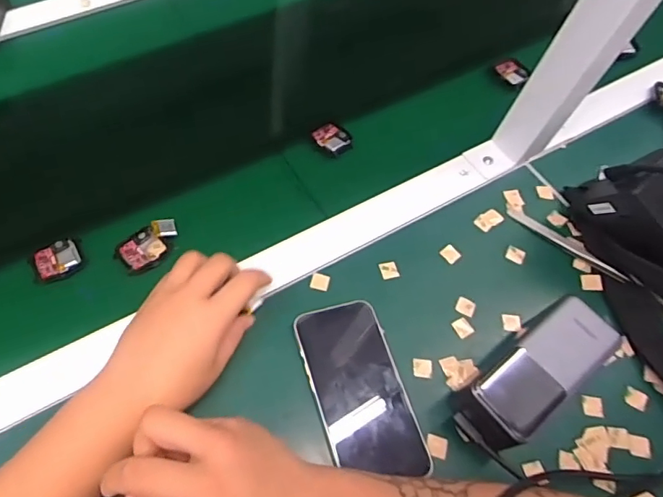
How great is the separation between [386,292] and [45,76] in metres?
0.50

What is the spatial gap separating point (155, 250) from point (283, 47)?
0.58 m

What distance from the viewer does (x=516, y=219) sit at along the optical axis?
534 millimetres

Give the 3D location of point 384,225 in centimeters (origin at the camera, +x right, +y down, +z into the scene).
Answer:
(5.0, -2.3, 50.7)

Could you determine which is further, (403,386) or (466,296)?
(466,296)

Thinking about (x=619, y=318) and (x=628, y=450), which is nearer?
(x=628, y=450)

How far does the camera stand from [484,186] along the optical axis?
0.56 meters

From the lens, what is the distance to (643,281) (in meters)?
0.52

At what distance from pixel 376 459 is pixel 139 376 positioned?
187 mm

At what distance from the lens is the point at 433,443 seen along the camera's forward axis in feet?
1.36

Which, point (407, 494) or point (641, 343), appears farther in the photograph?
point (641, 343)

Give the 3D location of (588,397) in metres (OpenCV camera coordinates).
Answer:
(0.213, 0.126, 0.462)

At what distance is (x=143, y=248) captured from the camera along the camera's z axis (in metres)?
0.45

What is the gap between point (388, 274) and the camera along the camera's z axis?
482mm

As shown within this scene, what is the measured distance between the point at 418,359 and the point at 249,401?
150mm

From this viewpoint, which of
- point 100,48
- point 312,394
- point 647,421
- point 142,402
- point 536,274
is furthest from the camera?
point 100,48

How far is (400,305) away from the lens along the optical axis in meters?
0.47

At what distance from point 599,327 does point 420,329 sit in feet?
0.45

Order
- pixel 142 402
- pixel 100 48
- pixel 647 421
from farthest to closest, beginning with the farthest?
pixel 100 48 > pixel 647 421 > pixel 142 402

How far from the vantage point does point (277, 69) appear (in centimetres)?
92.0

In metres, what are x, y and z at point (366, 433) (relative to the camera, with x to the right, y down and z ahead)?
(0.026, 0.145, 0.406)

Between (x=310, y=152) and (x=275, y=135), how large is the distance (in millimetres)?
472

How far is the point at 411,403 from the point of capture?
1.383 feet
